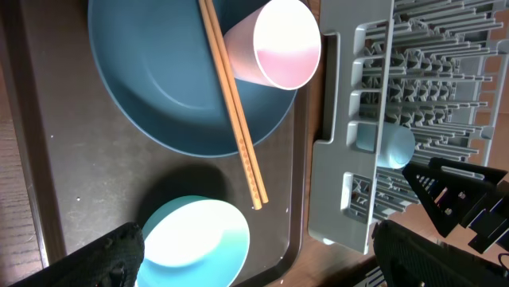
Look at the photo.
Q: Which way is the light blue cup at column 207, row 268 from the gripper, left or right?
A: left
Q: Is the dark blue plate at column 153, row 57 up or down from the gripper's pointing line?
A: up
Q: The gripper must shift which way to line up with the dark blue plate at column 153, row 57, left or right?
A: left
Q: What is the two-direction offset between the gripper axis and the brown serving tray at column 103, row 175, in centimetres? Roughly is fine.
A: left: 14 cm, then down: 6 cm
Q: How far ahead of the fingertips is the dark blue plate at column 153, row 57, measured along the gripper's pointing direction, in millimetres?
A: 182 mm
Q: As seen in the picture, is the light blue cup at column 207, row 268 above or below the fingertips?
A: below
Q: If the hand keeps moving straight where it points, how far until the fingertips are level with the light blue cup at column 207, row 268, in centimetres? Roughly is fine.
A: 14 cm
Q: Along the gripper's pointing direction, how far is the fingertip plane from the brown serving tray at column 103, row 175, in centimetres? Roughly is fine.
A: 13 cm
